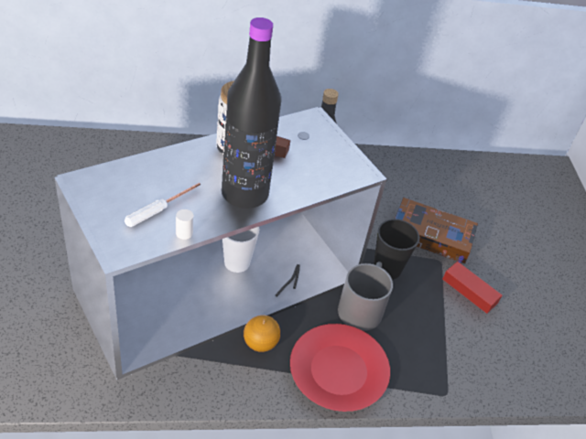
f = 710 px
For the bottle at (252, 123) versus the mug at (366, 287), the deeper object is the mug.
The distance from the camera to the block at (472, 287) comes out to 1.37 meters.
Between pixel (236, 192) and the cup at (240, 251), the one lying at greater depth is the cup at (240, 251).
